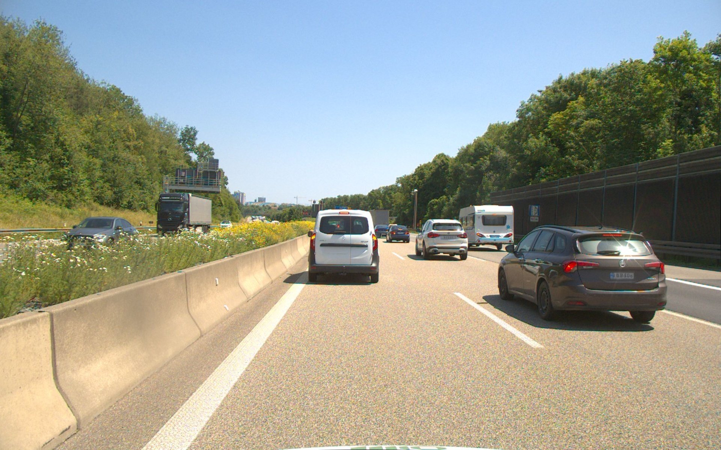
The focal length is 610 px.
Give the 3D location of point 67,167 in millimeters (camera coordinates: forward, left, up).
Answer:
(73529, 36306, 6282)

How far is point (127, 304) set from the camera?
5.69 metres

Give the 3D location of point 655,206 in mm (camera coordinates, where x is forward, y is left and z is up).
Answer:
(30752, -14643, 731)

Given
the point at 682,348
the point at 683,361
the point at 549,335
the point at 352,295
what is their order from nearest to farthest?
the point at 683,361 < the point at 682,348 < the point at 549,335 < the point at 352,295

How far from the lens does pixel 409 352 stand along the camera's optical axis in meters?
7.19

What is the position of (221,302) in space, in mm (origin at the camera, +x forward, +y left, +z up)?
(9492, 2269, -1205)

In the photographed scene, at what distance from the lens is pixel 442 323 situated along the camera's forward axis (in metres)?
9.24

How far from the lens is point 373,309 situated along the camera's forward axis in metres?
10.7

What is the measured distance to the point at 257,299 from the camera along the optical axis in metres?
11.8

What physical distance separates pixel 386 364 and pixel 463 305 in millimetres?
4980

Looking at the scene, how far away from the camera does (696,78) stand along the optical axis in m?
40.9

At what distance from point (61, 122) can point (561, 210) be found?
2033 inches

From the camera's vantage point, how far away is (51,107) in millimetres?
63257

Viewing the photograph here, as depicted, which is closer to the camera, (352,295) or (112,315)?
(112,315)

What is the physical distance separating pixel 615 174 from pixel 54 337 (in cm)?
3573

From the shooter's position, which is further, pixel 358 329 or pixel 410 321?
pixel 410 321

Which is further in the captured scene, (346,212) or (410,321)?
(346,212)

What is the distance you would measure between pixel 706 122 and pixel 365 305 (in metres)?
35.1

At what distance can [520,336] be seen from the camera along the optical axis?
828 cm

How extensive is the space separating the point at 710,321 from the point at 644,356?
3607 mm

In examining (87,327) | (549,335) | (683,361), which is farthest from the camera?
(549,335)

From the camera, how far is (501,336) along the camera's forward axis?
8.23 m

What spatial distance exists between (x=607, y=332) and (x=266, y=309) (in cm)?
549
